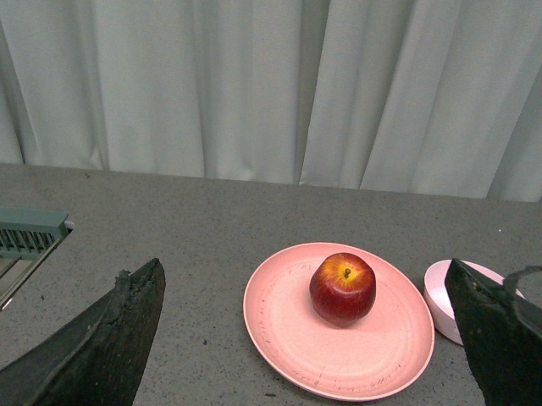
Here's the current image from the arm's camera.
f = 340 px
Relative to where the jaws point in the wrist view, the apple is eight inches down.
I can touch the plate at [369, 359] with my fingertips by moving four inches right, eleven inches down and seven inches forward.
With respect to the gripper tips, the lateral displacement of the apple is three inches right.
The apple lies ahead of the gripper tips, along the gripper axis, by eight inches.
